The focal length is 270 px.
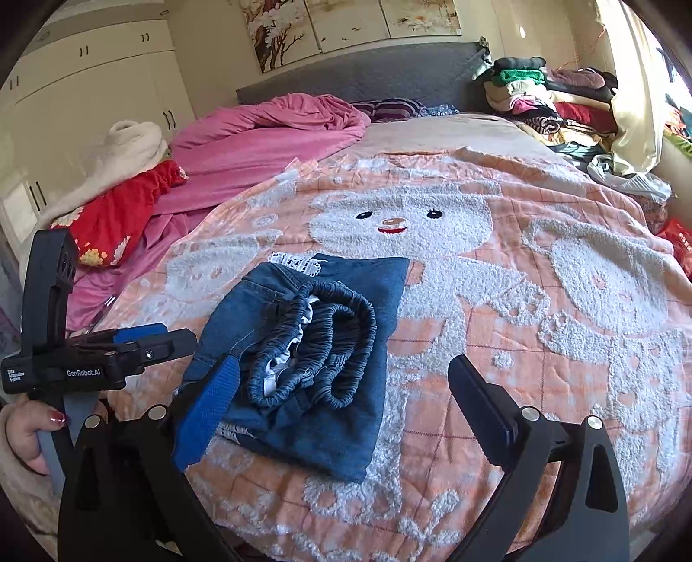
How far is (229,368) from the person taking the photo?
0.331ft

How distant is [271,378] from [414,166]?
23.76 inches

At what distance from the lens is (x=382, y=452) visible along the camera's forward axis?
6.39 inches

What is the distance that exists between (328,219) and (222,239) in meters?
0.21

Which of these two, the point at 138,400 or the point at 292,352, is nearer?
the point at 292,352

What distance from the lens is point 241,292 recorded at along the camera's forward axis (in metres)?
0.26

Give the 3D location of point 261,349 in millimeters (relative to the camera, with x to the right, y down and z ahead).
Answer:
(-57, 45, 174)

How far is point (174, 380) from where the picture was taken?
0.25 meters

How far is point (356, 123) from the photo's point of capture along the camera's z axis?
41.53 inches

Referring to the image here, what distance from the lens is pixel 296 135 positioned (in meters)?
0.81

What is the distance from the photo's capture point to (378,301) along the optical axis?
0.23 m

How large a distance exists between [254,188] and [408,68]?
66.07 inches

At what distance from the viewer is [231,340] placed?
0.21 m

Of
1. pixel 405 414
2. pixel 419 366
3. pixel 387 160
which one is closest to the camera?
pixel 405 414

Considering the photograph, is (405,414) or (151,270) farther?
(151,270)

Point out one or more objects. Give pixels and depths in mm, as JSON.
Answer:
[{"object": "bunched waistband", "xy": [320, 346], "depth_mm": 181}, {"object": "orange bear blanket", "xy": [519, 302], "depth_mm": 217}]

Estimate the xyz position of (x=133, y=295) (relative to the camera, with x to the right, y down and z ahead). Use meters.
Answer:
(-0.447, 0.022, 0.436)

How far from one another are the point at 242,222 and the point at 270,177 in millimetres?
254
